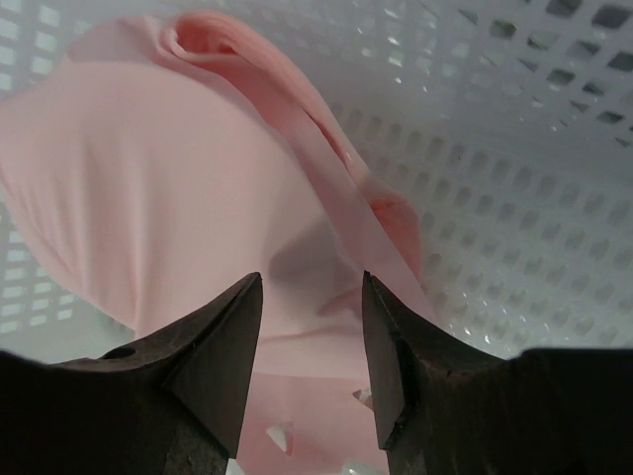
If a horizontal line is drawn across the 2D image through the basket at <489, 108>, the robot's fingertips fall below it.
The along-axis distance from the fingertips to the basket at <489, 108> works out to 62 millimetres.
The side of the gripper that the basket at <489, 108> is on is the right.
